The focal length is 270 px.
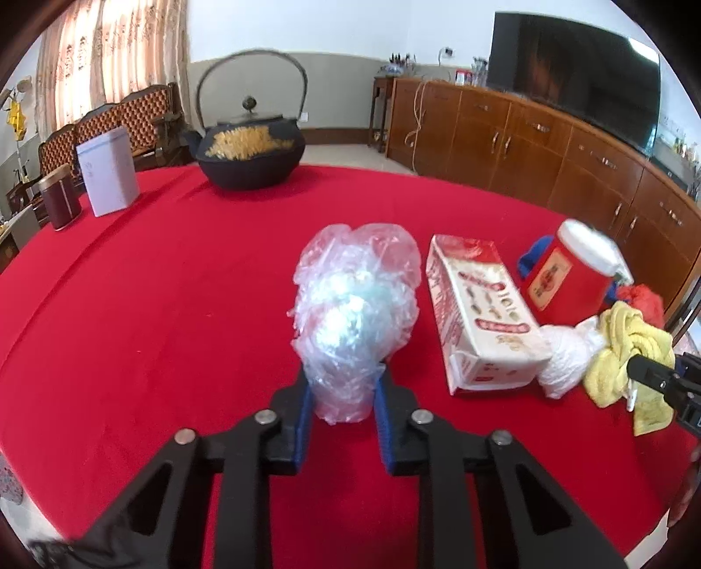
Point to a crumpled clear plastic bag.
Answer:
[355,302]

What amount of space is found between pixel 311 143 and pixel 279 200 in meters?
2.454

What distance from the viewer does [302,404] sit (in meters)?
0.088

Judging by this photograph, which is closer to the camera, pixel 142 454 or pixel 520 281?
pixel 142 454

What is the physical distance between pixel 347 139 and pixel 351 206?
256.8 cm

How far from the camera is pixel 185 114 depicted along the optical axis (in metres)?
1.598

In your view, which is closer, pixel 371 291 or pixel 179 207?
pixel 371 291

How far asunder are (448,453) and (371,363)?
0.048 m

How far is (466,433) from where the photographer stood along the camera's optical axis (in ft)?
0.242

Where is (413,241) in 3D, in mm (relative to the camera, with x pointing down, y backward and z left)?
(-27, -122, -33)

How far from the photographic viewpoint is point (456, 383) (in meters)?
0.124

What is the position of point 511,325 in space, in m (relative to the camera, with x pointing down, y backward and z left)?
(0.015, -0.124, -0.092)

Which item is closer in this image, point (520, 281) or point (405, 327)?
point (405, 327)

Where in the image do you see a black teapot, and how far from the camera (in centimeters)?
(250, 149), 25.5 centimeters

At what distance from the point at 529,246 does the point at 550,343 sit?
20.2cm

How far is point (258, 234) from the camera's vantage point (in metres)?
0.232

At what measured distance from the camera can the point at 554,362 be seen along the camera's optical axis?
108mm

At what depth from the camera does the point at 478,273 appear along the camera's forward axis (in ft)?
0.513

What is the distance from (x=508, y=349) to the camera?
11.2cm

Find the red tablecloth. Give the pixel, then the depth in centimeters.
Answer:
(154, 307), 16.1 centimeters
